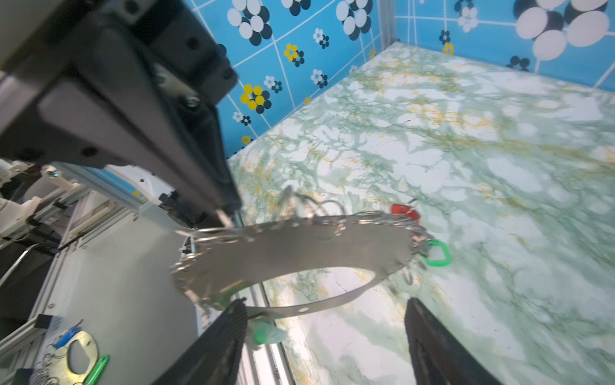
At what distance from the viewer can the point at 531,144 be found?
0.385m

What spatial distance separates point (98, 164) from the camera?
0.408 feet

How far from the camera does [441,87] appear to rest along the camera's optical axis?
1.792 ft

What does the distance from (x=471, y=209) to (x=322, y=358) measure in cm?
31.2

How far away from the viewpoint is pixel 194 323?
39.5cm

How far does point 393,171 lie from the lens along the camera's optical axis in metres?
0.446

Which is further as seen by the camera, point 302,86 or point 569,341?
point 302,86

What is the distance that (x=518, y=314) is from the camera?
265 mm

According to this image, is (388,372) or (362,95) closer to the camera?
(388,372)

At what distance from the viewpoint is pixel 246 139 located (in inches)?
29.77

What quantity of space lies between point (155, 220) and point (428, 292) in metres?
0.704

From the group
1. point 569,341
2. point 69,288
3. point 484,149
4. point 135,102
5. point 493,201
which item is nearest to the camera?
point 135,102

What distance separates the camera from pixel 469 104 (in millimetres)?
483

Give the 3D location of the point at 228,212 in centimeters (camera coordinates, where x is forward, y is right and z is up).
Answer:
(10.2, -4.6, -1.2)

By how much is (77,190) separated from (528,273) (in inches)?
54.89

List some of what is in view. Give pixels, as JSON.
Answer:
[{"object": "red tag", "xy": [403, 210]}, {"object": "pale green tag", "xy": [266, 334]}]

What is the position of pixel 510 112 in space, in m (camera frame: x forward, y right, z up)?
(0.436, 0.374, 0.140)

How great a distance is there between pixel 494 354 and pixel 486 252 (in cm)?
11.9
